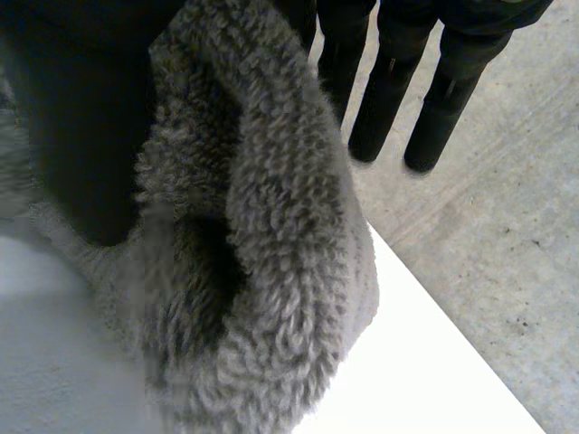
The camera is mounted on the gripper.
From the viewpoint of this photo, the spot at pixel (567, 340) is 48 cm away.
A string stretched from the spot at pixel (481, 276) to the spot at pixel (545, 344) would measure 12 cm.
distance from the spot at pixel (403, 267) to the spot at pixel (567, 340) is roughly 23 cm
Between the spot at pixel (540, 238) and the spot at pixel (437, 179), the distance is 17 cm.
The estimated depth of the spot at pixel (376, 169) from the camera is 65 cm.
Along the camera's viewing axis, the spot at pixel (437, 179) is 59 cm out.
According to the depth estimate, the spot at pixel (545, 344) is 49 cm from the camera.
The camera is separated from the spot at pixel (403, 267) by 57 cm.
